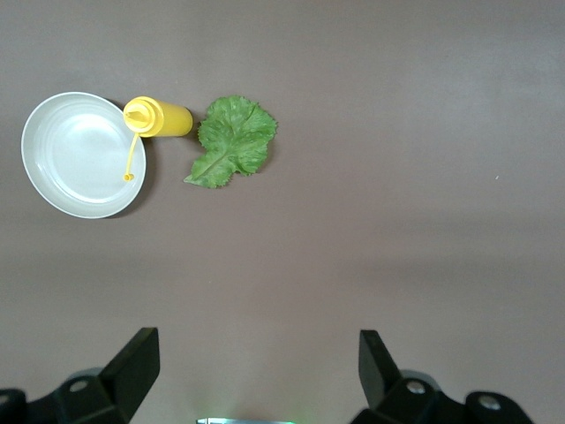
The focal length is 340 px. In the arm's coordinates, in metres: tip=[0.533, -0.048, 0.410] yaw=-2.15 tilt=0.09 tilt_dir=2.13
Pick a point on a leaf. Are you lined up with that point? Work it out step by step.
Leaf: pixel (236, 132)
Spot straight below the gripper: (284, 201)
Gap right in the image ≈ -0.073 m
Gap up in the image ≈ 0.112 m
Image right, in the arm's axes = (cos(yaw), sin(yaw)) = (cos(-2.15), sin(-2.15)) = (-0.547, -0.837)
Image up, in the arm's axes = (-sin(yaw), cos(yaw)) = (0.837, -0.547)
Move = gap right · image right + gap up · image up = -0.073 · (-0.547, -0.837) + 0.112 · (0.837, -0.547) = (0.134, 0.000) m
Goal = tip + move = (0.533, -0.048) + (0.134, 0.000) = (0.667, -0.048) m
Distance to move = √(0.134² + 0.000²) = 0.134 m
Lined up (within 0.02 m)? 0.134 ≥ 0.02, so no
